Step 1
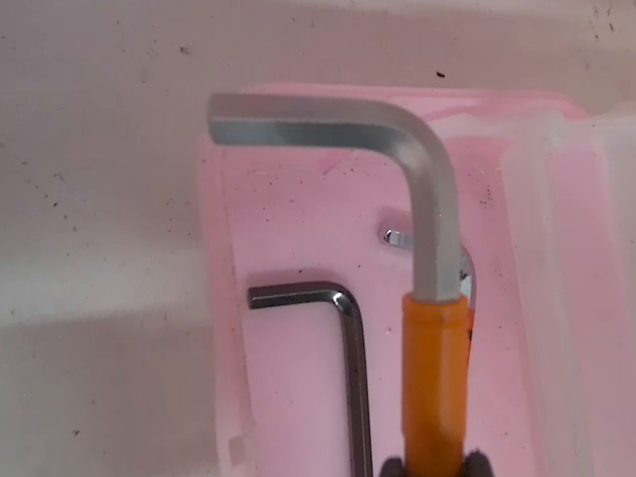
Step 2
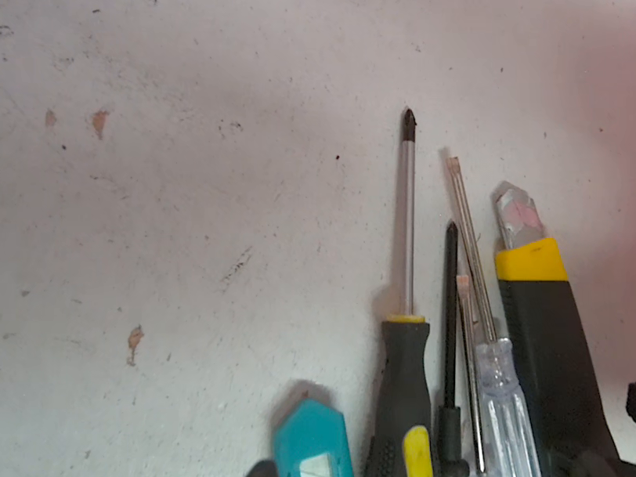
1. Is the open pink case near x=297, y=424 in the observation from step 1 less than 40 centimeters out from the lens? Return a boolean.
True
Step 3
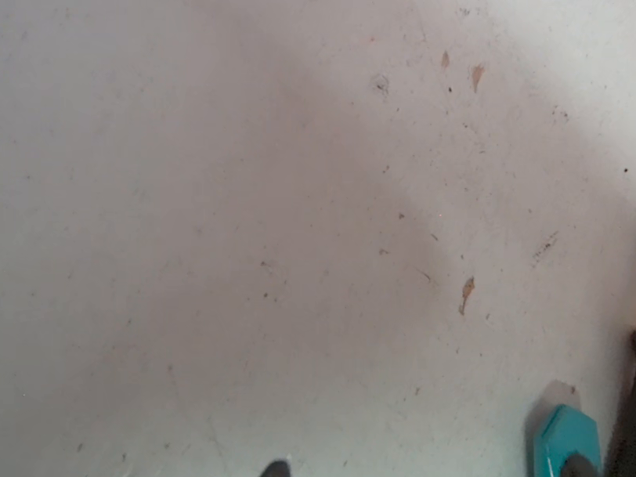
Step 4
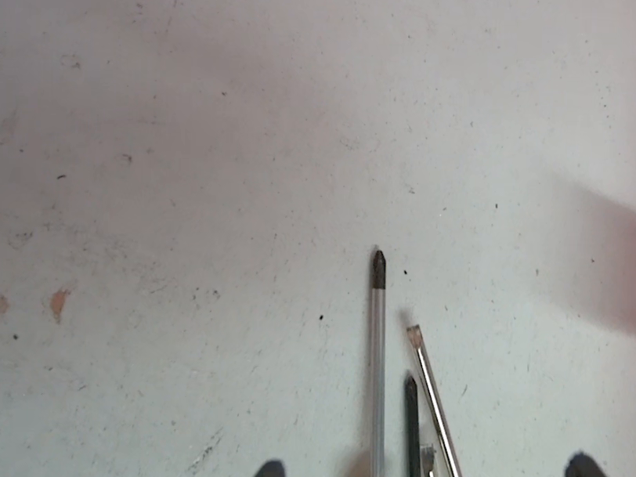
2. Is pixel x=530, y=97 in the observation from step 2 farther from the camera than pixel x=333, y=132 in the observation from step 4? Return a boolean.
True
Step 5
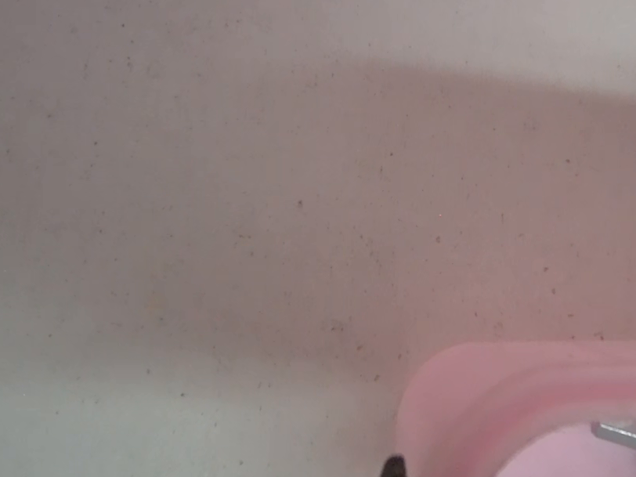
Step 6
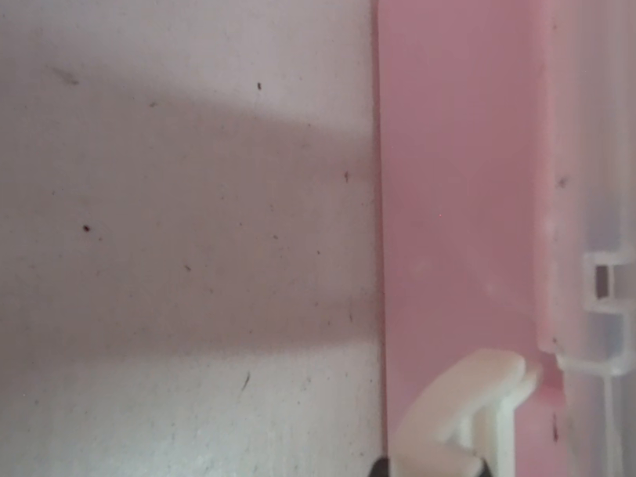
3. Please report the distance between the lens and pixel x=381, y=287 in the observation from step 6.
16.5 centimeters
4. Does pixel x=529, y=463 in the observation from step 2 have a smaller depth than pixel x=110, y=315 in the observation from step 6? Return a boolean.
False
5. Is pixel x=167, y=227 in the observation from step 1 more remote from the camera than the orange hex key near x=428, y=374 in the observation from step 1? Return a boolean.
True
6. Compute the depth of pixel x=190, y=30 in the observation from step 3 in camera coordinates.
12.9 centimeters
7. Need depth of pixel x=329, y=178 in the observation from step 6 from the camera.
15.3 centimeters
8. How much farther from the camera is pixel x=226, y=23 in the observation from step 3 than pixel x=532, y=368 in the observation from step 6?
2.9 centimeters
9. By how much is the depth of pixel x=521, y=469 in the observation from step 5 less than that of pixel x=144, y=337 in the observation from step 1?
7.0 centimeters
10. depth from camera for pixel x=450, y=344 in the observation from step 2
20.0 centimeters
